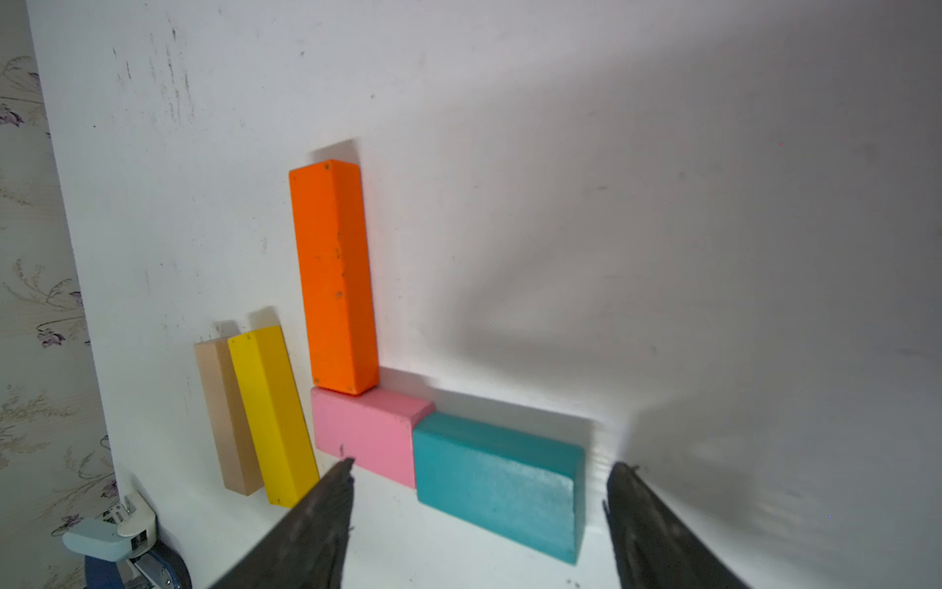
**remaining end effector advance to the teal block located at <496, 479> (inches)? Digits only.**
0.3

